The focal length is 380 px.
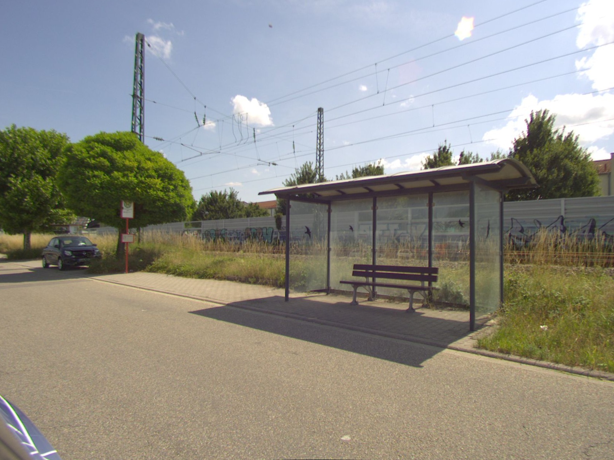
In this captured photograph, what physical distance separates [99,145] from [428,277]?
46.7 feet

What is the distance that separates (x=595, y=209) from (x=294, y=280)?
62.5ft

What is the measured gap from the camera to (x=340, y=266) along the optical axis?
10130 mm

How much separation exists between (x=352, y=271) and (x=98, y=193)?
430 inches

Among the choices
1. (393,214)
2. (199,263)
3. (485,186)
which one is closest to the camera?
(485,186)

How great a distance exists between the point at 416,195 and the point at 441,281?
5.92ft

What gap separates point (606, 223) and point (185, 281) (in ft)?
70.8

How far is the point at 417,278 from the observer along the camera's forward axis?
7.32 meters

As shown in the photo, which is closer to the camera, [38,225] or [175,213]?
[175,213]

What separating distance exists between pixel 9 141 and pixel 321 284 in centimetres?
2864

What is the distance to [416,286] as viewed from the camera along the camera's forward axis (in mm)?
6891

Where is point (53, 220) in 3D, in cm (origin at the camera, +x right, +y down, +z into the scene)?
(-1734, -66, 2699)

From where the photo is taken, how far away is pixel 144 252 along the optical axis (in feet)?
61.3

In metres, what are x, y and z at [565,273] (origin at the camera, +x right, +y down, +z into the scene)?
(5.15, 0.85, 7.43)

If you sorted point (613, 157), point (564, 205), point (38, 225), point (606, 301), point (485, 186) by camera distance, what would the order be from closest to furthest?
1. point (606, 301)
2. point (485, 186)
3. point (564, 205)
4. point (38, 225)
5. point (613, 157)

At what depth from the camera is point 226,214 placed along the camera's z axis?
178ft

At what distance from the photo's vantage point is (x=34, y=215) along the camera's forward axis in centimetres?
2667

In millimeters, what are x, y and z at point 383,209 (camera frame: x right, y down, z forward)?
(1676, -446, 8365)

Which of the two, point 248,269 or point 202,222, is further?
point 202,222

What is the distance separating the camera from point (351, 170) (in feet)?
124

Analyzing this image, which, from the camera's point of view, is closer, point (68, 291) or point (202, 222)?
point (68, 291)

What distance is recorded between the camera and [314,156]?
111ft

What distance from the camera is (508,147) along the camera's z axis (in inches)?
1041
